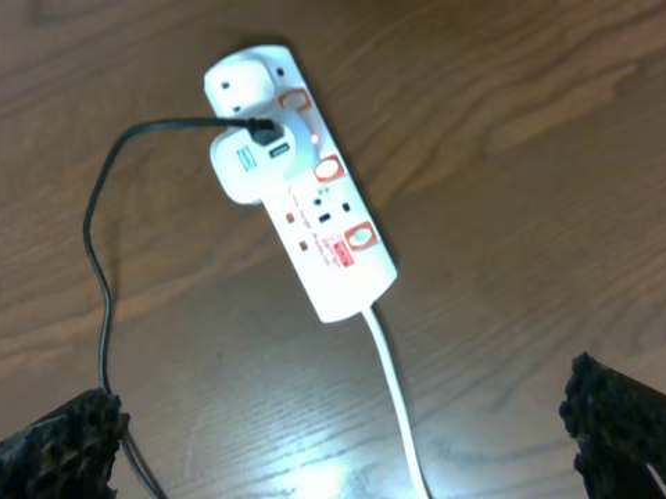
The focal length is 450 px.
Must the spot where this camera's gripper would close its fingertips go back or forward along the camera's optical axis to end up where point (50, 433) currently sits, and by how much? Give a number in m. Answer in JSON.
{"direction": "back", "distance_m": 0.020}

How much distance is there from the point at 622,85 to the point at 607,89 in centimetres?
1.1

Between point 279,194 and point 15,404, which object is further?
point 15,404

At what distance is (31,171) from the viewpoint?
14.21 inches

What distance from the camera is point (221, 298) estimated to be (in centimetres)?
35.5

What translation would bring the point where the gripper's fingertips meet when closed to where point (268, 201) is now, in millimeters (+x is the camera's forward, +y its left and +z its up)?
(228, 44, 69)

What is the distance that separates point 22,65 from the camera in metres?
0.359

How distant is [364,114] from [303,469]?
28.1cm

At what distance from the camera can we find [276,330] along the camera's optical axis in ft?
1.157

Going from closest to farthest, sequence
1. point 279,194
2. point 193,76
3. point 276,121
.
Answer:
1. point 276,121
2. point 279,194
3. point 193,76

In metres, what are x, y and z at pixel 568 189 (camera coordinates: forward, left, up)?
(0.336, -0.175, 0.045)

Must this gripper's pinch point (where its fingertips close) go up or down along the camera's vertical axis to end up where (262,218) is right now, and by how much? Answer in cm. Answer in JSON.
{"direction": "up", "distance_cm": 5.9}

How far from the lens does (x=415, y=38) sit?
33.9cm

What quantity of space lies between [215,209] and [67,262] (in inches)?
5.20

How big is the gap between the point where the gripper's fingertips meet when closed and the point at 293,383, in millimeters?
269

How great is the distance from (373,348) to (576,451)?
170mm

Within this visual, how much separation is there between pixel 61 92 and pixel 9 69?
0.050 meters

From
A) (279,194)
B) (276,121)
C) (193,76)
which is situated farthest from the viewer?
(193,76)

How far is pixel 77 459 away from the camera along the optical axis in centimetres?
8.1

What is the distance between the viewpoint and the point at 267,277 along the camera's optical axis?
1.154 ft

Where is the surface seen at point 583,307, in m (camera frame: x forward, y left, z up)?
(0.337, -0.186, -0.043)

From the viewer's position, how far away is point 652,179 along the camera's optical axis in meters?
0.333

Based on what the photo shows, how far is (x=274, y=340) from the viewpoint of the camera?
0.353 metres

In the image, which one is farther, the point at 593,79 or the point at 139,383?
the point at 139,383

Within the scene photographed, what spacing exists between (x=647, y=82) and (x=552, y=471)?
0.298 meters

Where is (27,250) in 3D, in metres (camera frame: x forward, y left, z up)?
(0.363, 0.252, -0.001)
